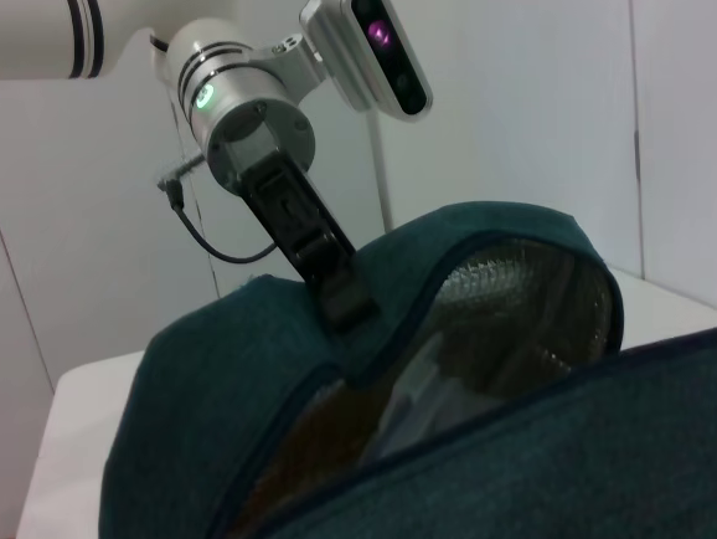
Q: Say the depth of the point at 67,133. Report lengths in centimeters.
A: It's 145.4 cm away.
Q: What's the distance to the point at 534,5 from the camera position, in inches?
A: 33.0 in from the camera.
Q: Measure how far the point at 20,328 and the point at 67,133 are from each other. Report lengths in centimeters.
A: 42.0 cm
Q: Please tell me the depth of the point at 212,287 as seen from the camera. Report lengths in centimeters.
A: The depth is 161.3 cm.
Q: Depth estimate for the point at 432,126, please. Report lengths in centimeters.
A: About 119.7 cm from the camera.
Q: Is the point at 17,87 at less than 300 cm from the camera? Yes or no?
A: Yes
